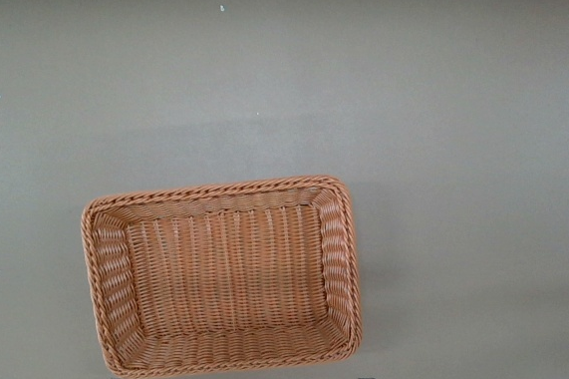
the brown basket real width = 24.1 centimeters.
the brown basket camera range = 48.2 centimeters.
the brown basket actual length = 34.3 centimeters.
